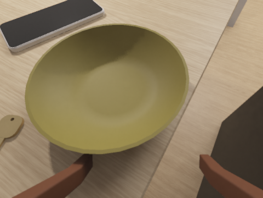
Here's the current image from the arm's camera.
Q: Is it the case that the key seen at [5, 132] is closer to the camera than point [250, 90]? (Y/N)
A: Y
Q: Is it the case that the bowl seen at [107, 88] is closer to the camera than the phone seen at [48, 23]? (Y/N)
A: Y
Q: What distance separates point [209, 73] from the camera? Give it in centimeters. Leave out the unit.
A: 119
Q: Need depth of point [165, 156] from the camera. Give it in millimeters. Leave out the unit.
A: 910
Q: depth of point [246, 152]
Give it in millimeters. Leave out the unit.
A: 498
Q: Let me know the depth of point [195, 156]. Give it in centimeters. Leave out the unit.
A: 89
